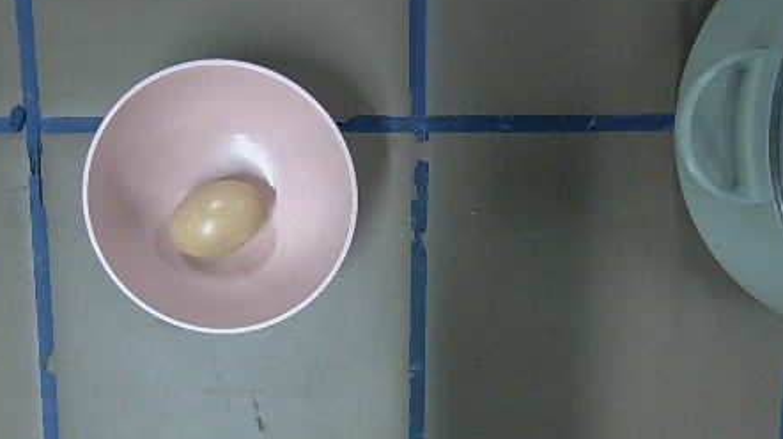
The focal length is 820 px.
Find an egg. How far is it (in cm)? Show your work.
Location: (218, 216)
Edge pixels: (194, 190), (247, 242)
Span in the image = sqrt((247 - 194)^2 + (242 - 190)^2) = 74 px
Actual span ≈ 4.3 cm
Distance = focal length * actual span / span in the image = 820 * 4.3 / 74 = 47.6 cm
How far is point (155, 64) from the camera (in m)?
0.499
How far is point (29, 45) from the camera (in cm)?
49.8
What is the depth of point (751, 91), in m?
0.376
